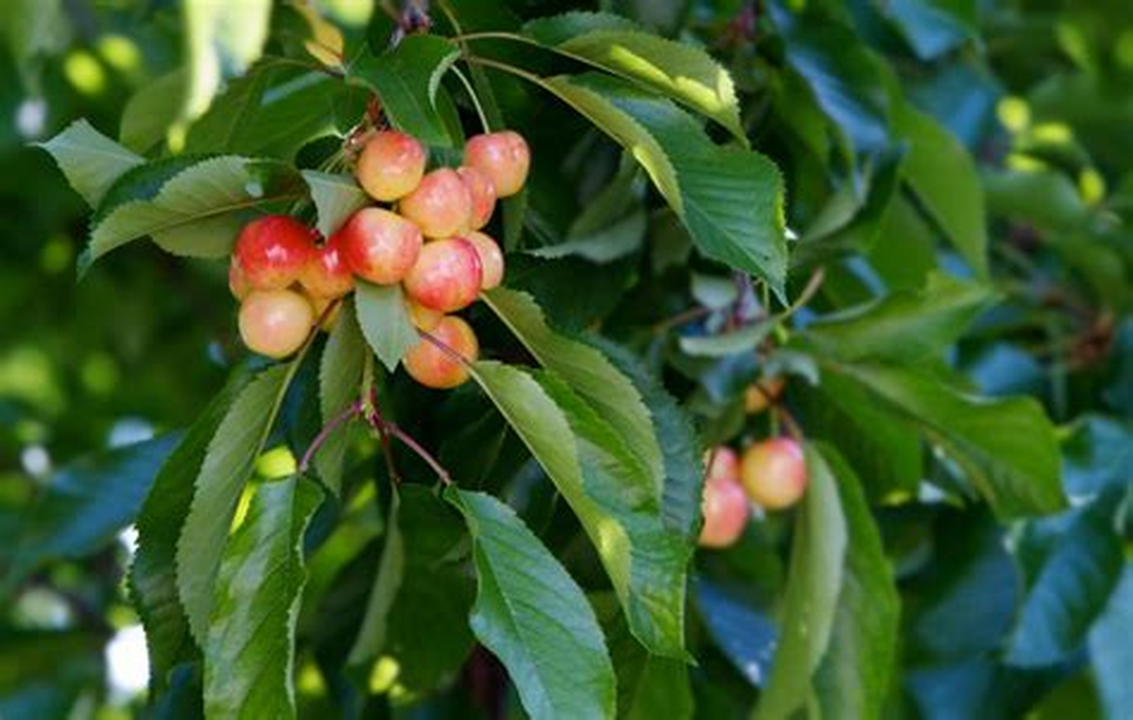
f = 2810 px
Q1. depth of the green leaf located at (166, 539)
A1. 31.9 in

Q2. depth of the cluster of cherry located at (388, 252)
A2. 29.2 in

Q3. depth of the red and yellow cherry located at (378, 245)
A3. 29.2 in

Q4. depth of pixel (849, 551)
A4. 37.8 in

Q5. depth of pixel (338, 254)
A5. 29.6 in

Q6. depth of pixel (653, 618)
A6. 30.1 in

